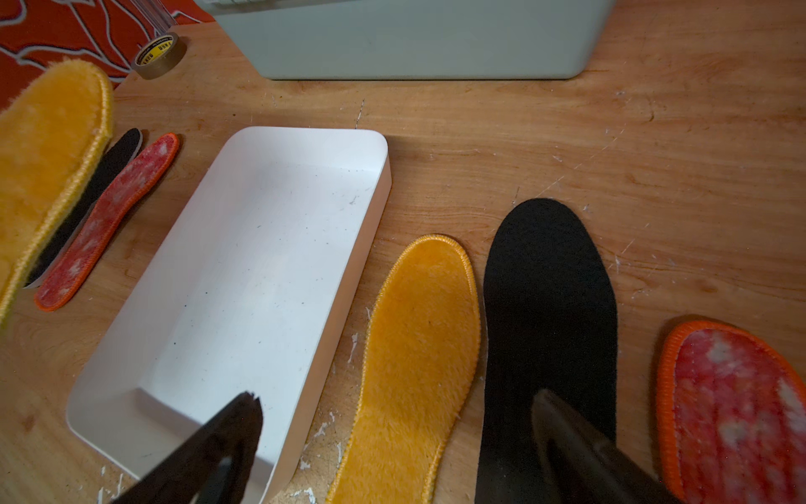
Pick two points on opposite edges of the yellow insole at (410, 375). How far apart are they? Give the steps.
Physical size ≈ 7.4 cm
Opposite edges: (363, 364), (468, 389)
Size in the image = √((468 − 363)² + (389 − 364)²) = 108 px
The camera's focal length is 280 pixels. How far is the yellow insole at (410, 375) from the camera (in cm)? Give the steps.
Distance = focal length × physical size ÷ size in the image = 280 × 7.4 ÷ 108 = 19.2 cm
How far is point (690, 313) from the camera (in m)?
0.17
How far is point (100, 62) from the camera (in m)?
0.56
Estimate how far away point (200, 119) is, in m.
0.41
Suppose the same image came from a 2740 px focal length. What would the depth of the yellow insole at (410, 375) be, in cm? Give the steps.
Distance = focal length × physical size ÷ size in the image = 2740 × 7.4 ÷ 108 = 187.7 cm
